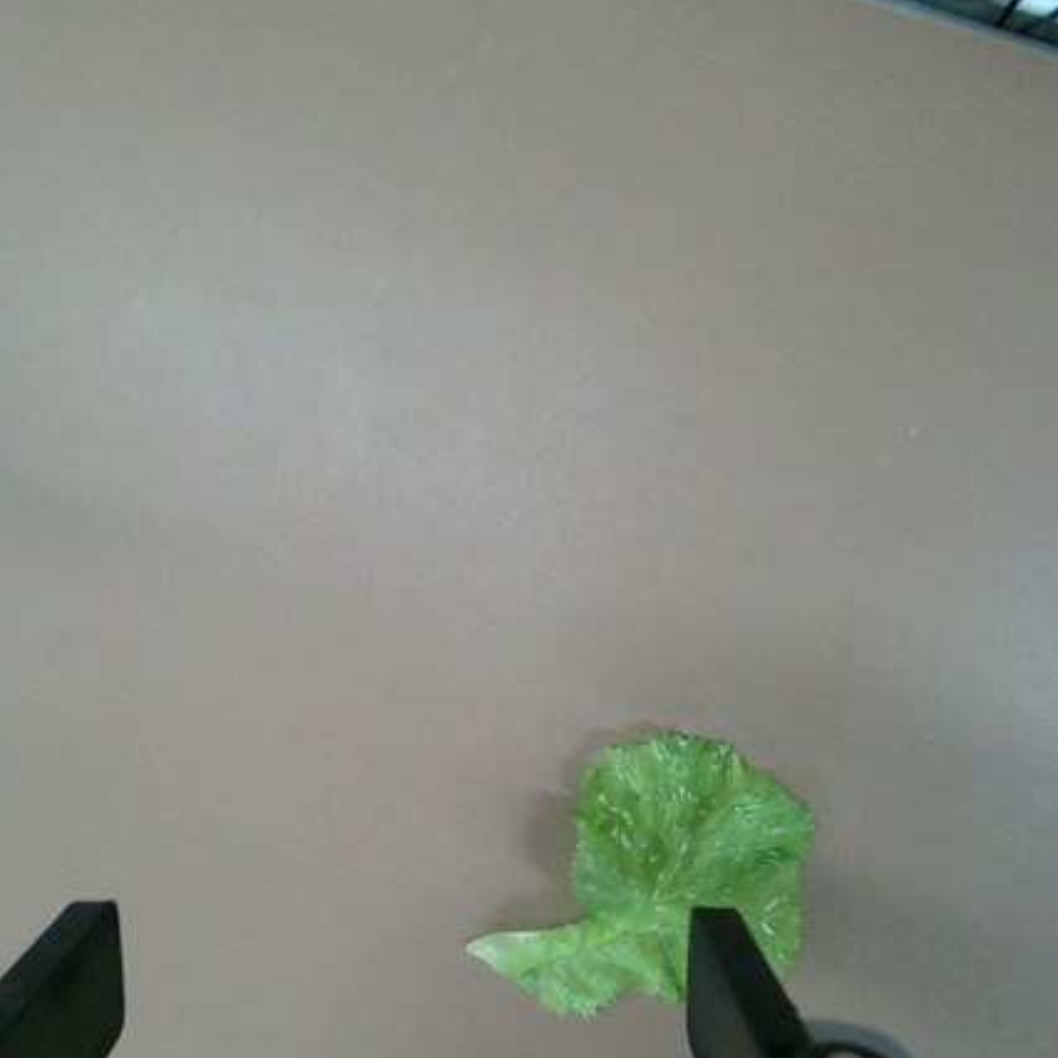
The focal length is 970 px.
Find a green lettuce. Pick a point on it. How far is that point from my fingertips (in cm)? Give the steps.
Where the fingertips would meet: at (404, 960), depth: about 16.4 cm
Green lettuce: at (686, 828), depth: about 44.6 cm
Forward = object depth - fingertip depth = 44.6 - 16.4 = 28.2 cm
Right of the fingertips: about 11.3 cm
Down from the fingertips: about 4.5 cm
Distance = sqrt(forward^2 + right^2 + down^2) = sqrt(28.2^2 + 11.3^2 + 4.5^2) = 30.7 cm
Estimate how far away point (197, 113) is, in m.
0.468
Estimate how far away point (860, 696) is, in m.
0.439
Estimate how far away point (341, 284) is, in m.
0.463
